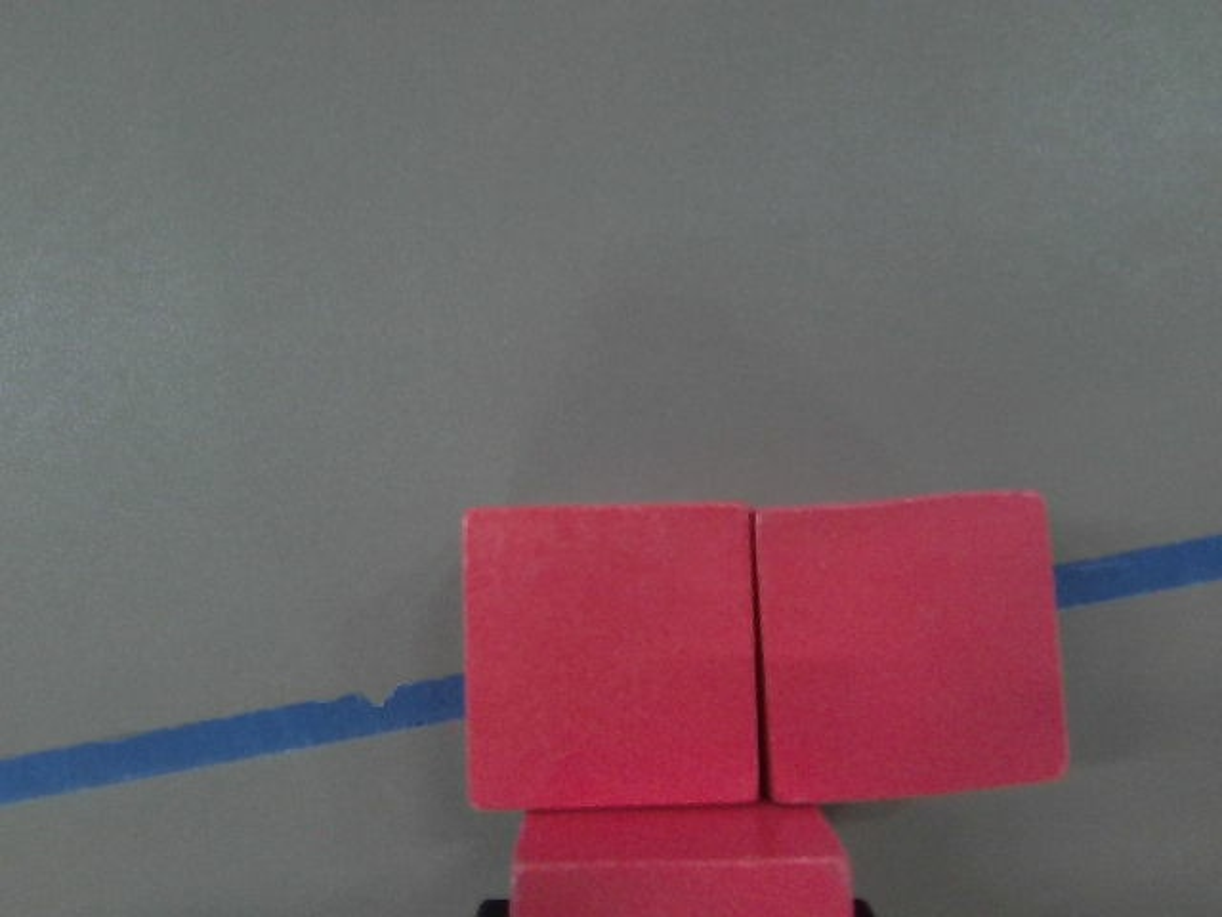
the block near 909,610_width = 5.0 cm
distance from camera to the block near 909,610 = 15.0 cm
